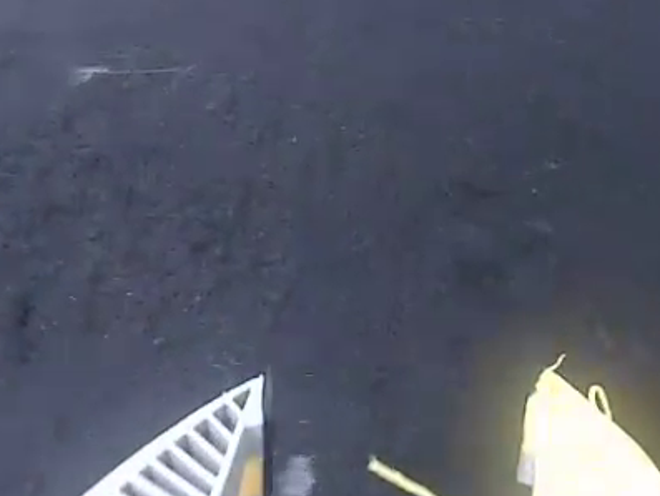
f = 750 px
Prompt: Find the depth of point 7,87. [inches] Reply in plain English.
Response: Point 7,87 lies at roughly 11 in from the camera.

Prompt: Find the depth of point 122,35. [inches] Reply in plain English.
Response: Point 122,35 lies at roughly 11 in from the camera.

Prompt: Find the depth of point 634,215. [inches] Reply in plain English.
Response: Point 634,215 lies at roughly 9 in from the camera.

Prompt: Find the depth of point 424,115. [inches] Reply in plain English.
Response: Point 424,115 lies at roughly 10 in from the camera.

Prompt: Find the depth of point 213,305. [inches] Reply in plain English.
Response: Point 213,305 lies at roughly 9 in from the camera.

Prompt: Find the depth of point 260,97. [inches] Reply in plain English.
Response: Point 260,97 lies at roughly 10 in from the camera.

